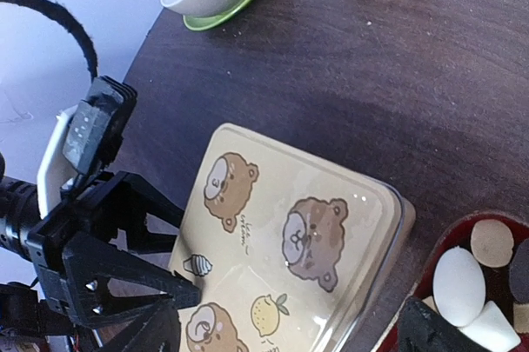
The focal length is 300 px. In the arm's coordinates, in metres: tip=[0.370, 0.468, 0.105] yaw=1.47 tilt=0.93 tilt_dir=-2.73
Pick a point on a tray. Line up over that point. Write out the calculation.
Tray: pixel (289, 240)
Where the gripper would land: (321, 308)
Gap right in the image ≈ -0.015 m
Gap up in the image ≈ 0.031 m
Image right, in the arm's axes = (cos(yaw), sin(yaw)) = (cos(1.47), sin(1.47)) = (0.101, 0.995)
Image up, in the arm's axes = (-sin(yaw), cos(yaw)) = (-0.995, 0.101)
Move = gap right × image right + gap up × image up = -0.015 × (0.101, 0.995) + 0.031 × (-0.995, 0.101) = (-0.032, -0.012) m
Target = tip + move = (0.370, 0.468) + (-0.032, -0.012) = (0.338, 0.456) m
Distance to move = √((-0.032)² + (-0.012)²) = 0.034 m
Lined up before moving (within 0.02 m)? 0.034 ≥ 0.02, so no
